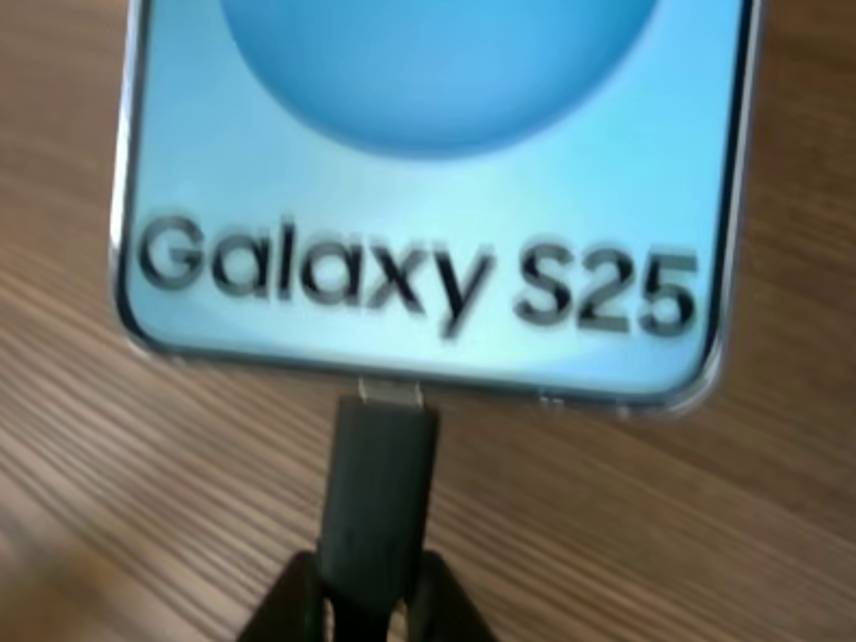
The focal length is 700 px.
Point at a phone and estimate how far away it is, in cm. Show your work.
Position in the image: (433, 113)
Edges: (122, 121), (740, 176)
Span in pixels = sqrt((740 - 122)^2 + (176 - 121)^2) = 620 px
Actual span: about 7.0 cm
Distance = focal length * actual span / span in pixels = 700 * 7.0 / 620 = 7.9 cm
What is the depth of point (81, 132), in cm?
32.6
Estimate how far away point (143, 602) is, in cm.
32.1
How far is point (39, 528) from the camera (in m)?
0.343
